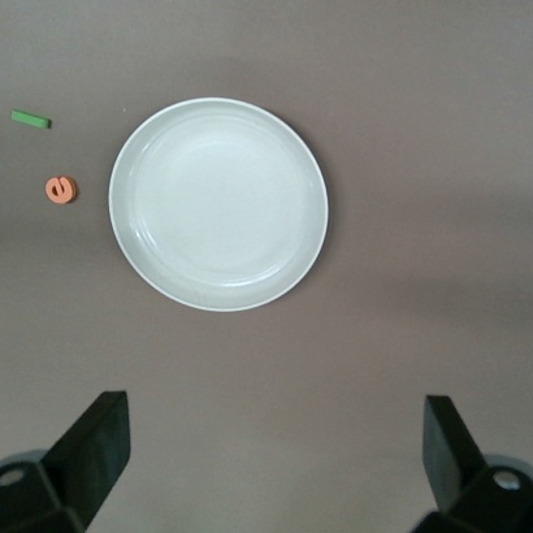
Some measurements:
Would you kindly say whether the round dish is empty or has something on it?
It is empty
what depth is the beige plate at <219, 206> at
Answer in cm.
47.5 cm
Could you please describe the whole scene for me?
A round, pale plate lies on a plain grey-brown surface, with a small green strip and a small orange letter-shaped piece to its left. Two dark gripper fingers reach in from the bottom corners of the view.
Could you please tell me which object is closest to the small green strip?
The small orange letter-shaped piece
